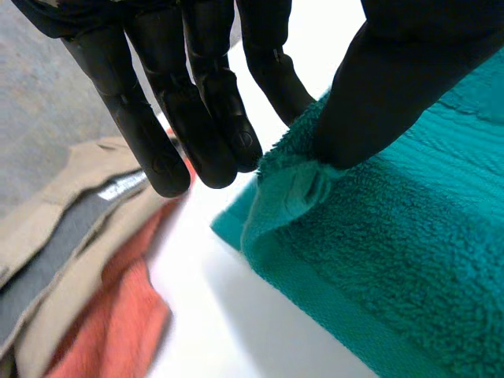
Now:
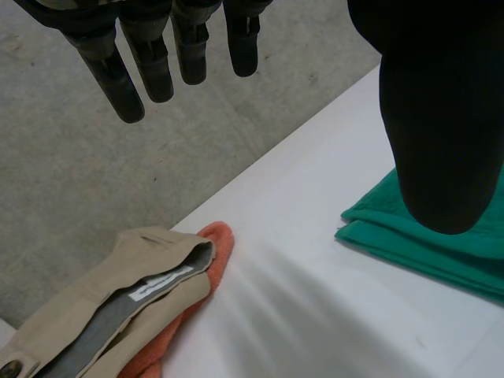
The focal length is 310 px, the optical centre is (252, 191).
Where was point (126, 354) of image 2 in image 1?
[107, 250]
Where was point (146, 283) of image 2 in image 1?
[114, 182]
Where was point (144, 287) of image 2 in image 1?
[113, 185]
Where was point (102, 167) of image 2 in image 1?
[34, 70]
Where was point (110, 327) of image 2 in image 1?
[83, 227]
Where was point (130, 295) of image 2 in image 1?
[99, 195]
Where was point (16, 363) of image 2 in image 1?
out of view
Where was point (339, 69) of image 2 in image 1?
out of view
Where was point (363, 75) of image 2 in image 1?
out of view
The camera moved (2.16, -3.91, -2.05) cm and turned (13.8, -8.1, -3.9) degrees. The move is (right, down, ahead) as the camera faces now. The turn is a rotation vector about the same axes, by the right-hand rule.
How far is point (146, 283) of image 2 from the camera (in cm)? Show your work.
Match in image 1: (114, 182)
Lens distortion: small
Without the rotation = (114, 182) rotated by (-13.8, 8.1, 3.9) degrees = (160, 249)
Shift in y = 249 - 283 = -34 px
Pixels from centre = 249 - 191 = 58 px
Depth = (focal length × move down - pixels from centre × move ahead) / shift = (310 × (-3.91) - 58 × (-2.05)) / (-34) = (-1212.1 - (-118.9)) / (-34) = -1093.2 / (-34) = 32.2 cm
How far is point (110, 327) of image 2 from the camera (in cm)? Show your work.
Match in image 1: (83, 227)
Lens distortion: small
Without the rotation = (83, 227) rotated by (-13.8, 8.1, 3.9) degrees = (125, 291)
Shift in y = 291 - 327 = -36 px
Pixels from centre = 291 - 191 = 100 px
Depth = (focal length × move down - pixels from centre × move ahead) / shift = (310 × (-3.91) - 100 × (-2.05)) / (-36) = (-1212.1 - (-205)) / (-36) = -1007.1 / (-36) = 28.0 cm
